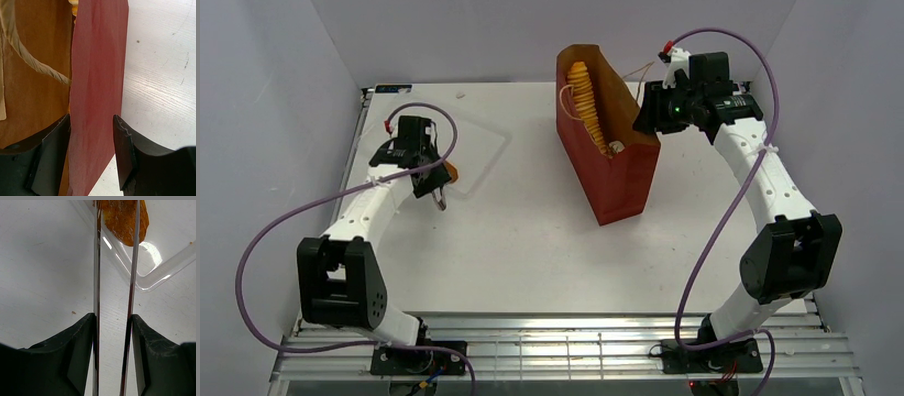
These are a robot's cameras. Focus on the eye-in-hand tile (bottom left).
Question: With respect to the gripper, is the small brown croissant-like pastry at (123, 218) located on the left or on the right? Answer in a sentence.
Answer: Aligning the TCP with the small brown croissant-like pastry at (123, 218) requires a shift to the right.

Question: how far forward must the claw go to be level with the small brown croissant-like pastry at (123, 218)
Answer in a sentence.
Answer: In the gripper's forward direction, the gap from the tips to the small brown croissant-like pastry at (123, 218) measures 132 mm.

